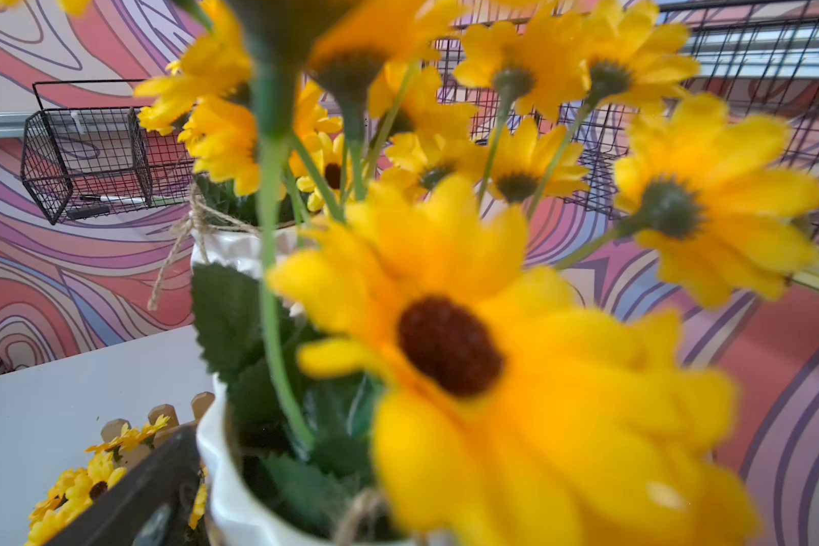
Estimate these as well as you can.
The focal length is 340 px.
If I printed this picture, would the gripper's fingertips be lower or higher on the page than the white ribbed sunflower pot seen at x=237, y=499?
higher
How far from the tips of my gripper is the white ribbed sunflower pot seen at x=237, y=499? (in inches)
1.4
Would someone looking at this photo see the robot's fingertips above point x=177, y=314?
no
